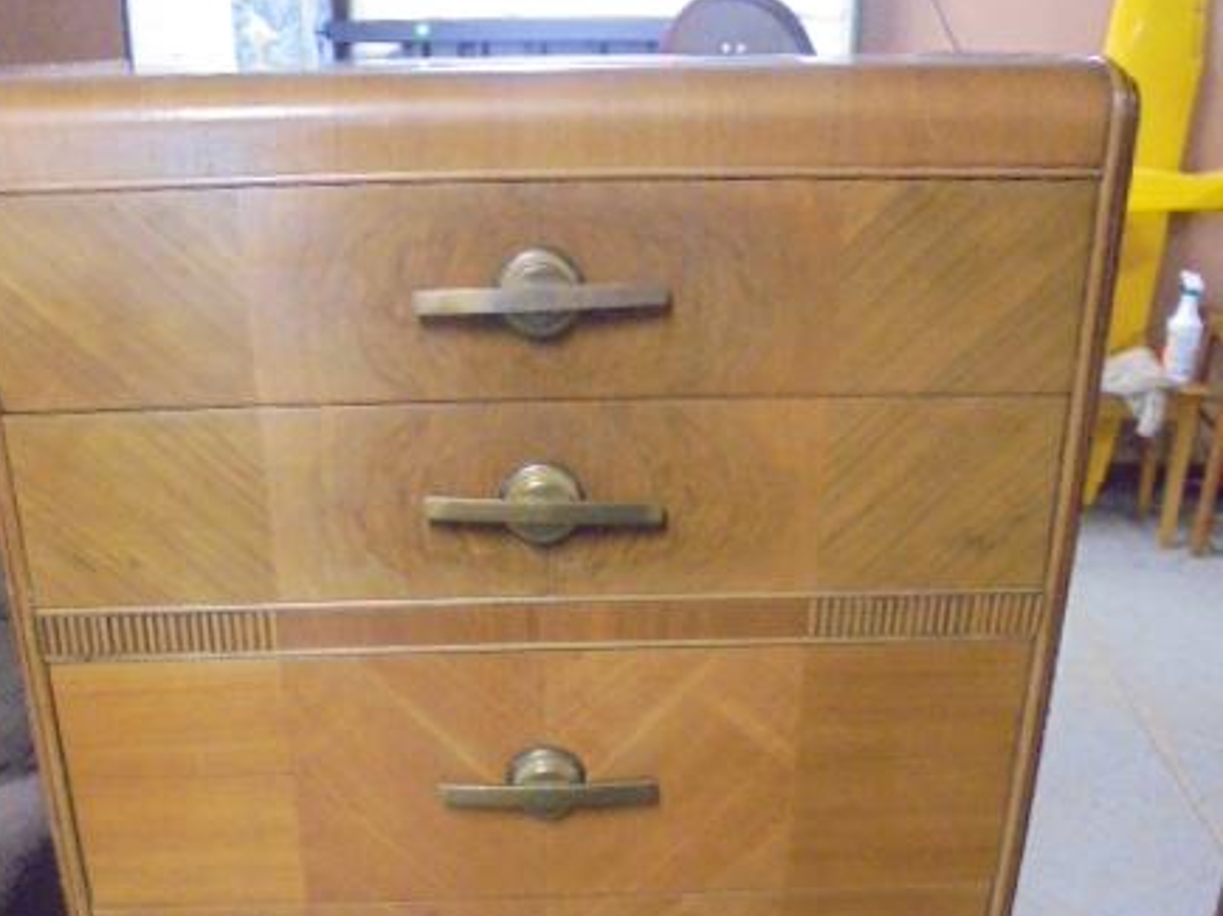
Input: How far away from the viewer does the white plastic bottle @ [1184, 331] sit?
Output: 159.8 in
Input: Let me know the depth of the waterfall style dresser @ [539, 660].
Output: 59.8 in
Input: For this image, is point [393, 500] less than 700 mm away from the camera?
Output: no
